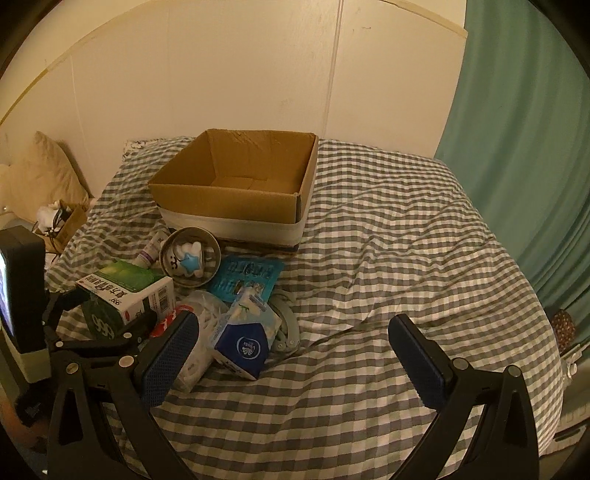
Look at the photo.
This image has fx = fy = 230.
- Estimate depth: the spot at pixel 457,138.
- About 47.5 cm
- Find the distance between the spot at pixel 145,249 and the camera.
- About 29.2 cm
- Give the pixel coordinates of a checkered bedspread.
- 387,266
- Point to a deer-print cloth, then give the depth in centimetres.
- This image doesn't seem to have a deer-print cloth in it.
